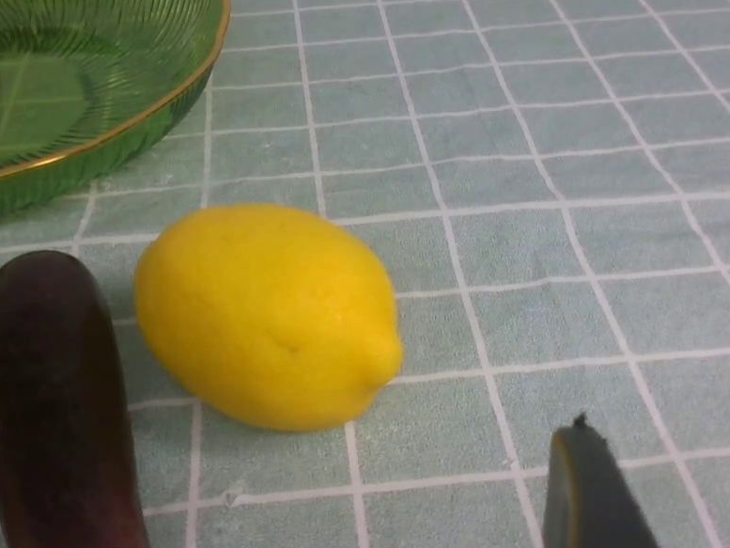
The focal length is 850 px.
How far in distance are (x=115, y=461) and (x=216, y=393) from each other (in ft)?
0.123

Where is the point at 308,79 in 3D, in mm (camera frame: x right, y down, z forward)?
(-28, -98, 429)

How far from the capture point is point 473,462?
0.262 meters

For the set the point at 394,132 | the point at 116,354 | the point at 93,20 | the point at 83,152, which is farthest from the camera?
the point at 93,20

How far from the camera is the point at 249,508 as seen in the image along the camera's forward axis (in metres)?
0.252

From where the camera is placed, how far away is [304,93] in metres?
0.420

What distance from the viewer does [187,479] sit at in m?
0.260

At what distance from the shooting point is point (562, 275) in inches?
12.62

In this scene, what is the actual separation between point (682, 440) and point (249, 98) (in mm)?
258

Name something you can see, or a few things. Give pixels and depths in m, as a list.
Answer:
- lemon (269, 316): 0.232 m

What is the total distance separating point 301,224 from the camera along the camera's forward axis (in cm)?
25.7

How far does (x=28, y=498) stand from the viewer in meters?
0.205

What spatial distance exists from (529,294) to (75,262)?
16.0 cm

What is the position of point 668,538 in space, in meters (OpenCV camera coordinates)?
(0.085, 0.074, 0.243)

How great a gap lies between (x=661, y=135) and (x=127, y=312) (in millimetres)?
242

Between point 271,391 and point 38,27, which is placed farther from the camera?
point 38,27

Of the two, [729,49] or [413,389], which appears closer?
[413,389]

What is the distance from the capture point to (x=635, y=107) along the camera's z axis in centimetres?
39.9
